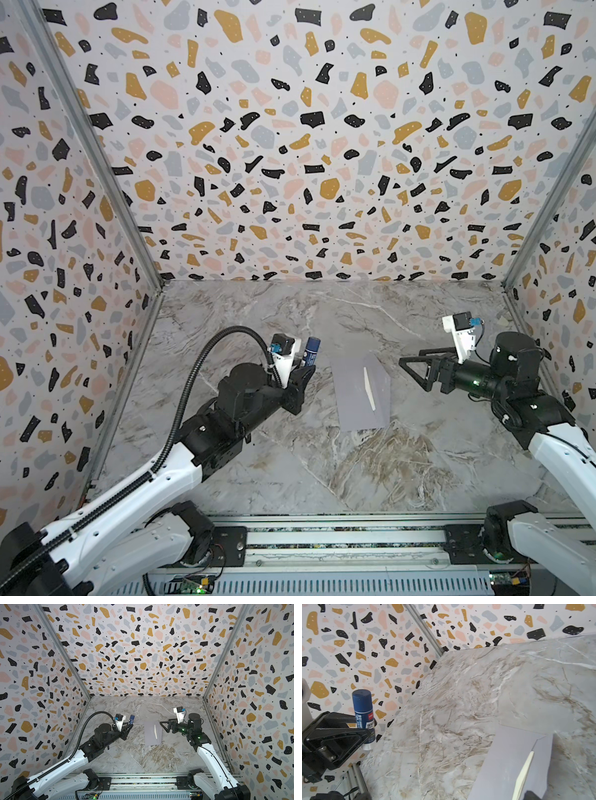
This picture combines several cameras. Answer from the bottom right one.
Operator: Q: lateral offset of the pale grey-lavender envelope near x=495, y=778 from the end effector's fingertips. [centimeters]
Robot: Approximately 10.6 cm right.
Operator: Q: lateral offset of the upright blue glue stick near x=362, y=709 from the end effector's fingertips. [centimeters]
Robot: Approximately 12.5 cm left.
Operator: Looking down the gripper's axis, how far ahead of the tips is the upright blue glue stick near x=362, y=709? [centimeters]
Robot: Around 14.8 cm to go.
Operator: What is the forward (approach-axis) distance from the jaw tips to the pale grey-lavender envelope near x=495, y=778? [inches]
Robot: Close to 6.9 in.
